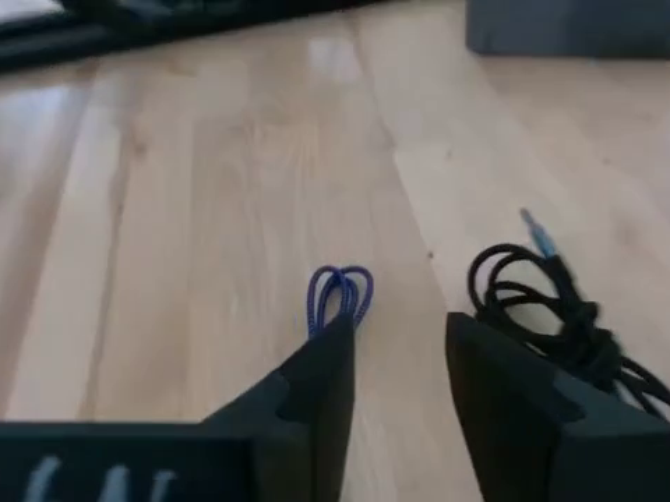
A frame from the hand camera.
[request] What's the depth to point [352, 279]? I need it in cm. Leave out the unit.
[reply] 24.9
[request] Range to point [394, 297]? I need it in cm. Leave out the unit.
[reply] 23.9
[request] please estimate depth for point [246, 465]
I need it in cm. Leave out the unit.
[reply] 3.6
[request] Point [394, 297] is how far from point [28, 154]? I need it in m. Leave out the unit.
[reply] 0.305
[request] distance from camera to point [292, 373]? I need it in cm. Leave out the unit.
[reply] 7.4
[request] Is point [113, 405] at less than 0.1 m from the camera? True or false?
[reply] False.
